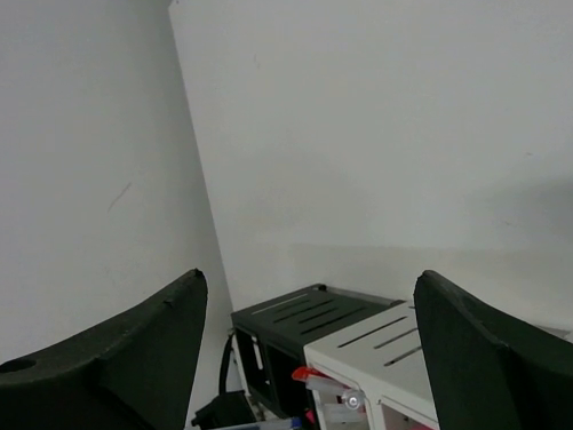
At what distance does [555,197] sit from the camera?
29.4 centimetres

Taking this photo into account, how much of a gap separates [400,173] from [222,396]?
45.1 cm

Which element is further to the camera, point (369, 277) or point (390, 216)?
point (369, 277)

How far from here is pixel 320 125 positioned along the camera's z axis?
53.0 cm

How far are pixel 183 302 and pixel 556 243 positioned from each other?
10.97 inches

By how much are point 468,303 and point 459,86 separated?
28.4cm

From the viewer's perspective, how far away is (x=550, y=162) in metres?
0.29

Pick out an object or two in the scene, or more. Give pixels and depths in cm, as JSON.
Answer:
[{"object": "red pens", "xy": [313, 371], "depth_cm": 37.9}]

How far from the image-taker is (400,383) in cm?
28.9

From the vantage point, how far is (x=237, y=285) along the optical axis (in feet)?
3.02

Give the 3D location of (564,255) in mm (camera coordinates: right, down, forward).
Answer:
(192, 28, 296)

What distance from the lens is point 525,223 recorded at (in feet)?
1.04

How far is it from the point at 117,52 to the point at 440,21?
31.35 inches

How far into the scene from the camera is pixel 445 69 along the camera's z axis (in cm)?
35.3

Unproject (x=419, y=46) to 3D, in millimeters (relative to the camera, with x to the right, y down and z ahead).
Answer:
(112, -143, 372)

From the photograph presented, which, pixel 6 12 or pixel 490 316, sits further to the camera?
pixel 6 12

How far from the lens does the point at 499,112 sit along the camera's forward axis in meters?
0.32
